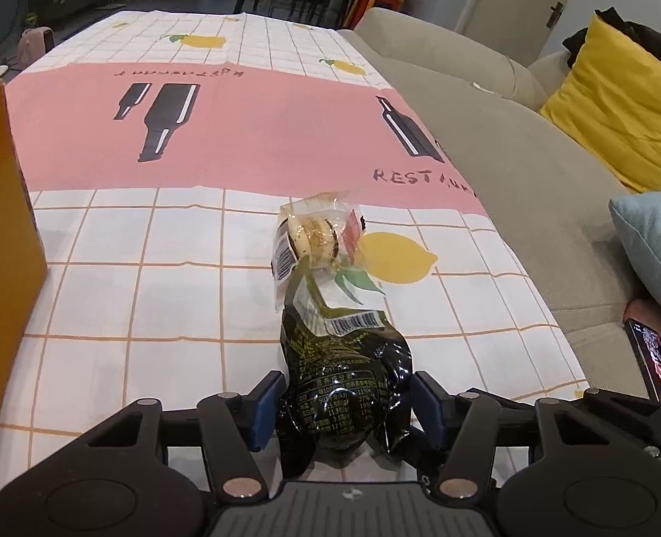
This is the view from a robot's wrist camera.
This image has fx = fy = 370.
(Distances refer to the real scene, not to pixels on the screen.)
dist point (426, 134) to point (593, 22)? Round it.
Approx. 79 centimetres

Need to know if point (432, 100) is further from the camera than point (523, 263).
Yep

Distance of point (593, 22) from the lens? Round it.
Approx. 62 centimetres

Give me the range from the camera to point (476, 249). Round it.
Approx. 27 centimetres

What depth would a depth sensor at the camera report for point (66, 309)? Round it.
Approx. 15 centimetres

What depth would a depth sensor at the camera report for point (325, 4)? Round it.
Approx. 290 centimetres

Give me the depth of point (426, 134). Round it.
Approx. 41 centimetres

